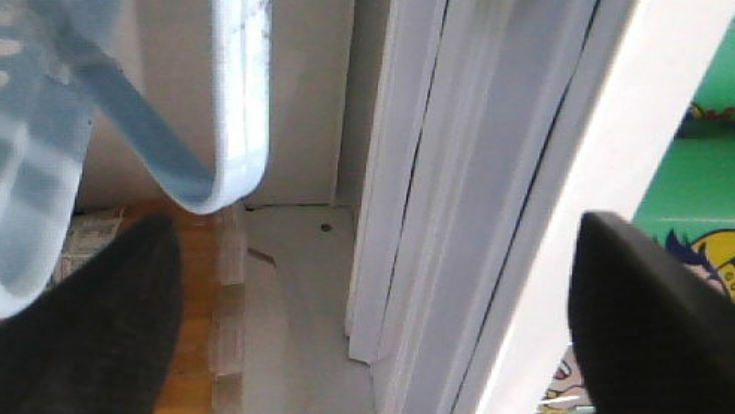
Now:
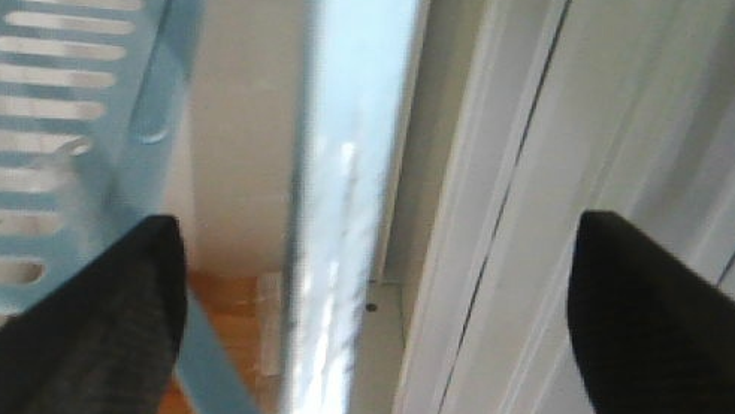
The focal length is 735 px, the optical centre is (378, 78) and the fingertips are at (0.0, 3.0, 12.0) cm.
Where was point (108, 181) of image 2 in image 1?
[62, 17]
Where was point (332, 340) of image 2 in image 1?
out of view
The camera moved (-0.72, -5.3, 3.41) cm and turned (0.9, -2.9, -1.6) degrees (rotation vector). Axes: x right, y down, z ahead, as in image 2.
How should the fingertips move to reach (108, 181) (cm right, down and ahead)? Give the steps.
In image 1: (62, 17)
Lens distortion: small
With the camera's turn undone = (62, 17) rotated by (-0.9, 2.9, 1.6) degrees = (107, 22)
Shift in y = 22 - 181 = -159 px
Pixels from centre = 22 - 78 = -56 px
Depth = (focal length * move down - pixels from centre * move ahead) / shift = (735 * (-5.3) - (-56) * 3.41) / (-159) = (-3895.5 - (-190.96)) / (-159) = -3704.54 / (-159) = 23.3 cm
Right of the camera = (x - centre x) * depth / focal length = (108 - 378) * 23.3 / 735 = -8.6 cm
Down from the camera = (y - centre y) * depth / focal length = (181 - 78) * 23.3 / 735 = 3.3 cm
From the fingertips = (right, down, depth) - fingertips = (-8.6, 3.3, 23.3) - (0.0, 3.0, 12.0) = (-8.6, 0.3, 11.3) cm
Between the fingers? no
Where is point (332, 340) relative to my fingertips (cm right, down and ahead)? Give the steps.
In image 1: out of view, so can't triangulate
Estimated depth ~ 10.5 cm
Right of the camera = (x - centre x) * depth / focal length = (332 - 378) * 10.5 / 735 = -0.7 cm
Down from the camera = (y - centre y) * depth / focal length = (340 - 78) * 10.5 / 735 = 3.7 cm
From the fingertips = (right, down, depth) - fingertips = (-0.7, 3.7, 10.5) - (0.0, 3.0, 12.0) = (-0.7, 0.7, -1.5) cm
Between the fingers? yes
